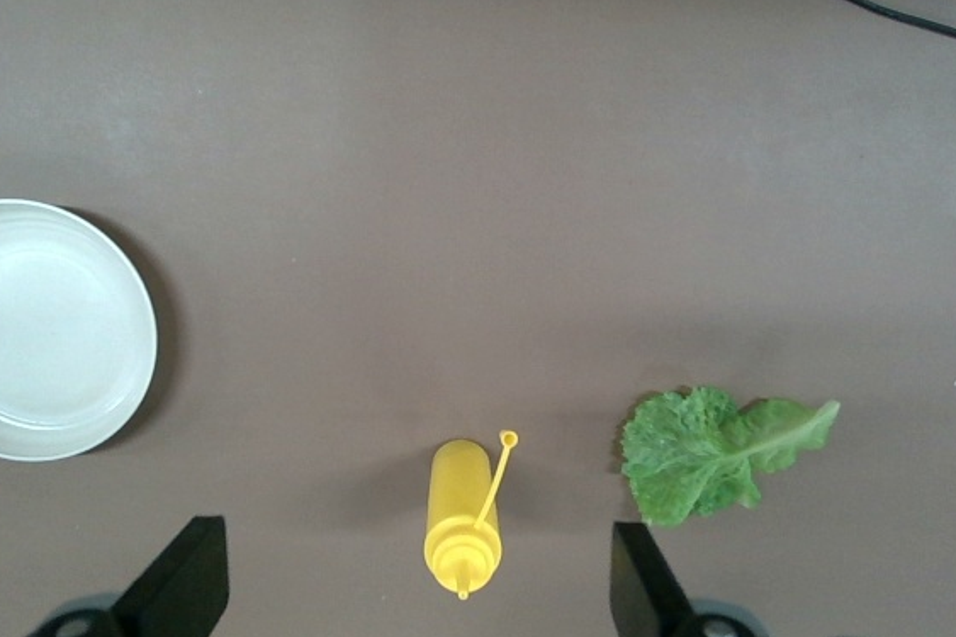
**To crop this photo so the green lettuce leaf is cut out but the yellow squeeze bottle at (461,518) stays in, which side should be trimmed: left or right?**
right

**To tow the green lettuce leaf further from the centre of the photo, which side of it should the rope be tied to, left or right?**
right

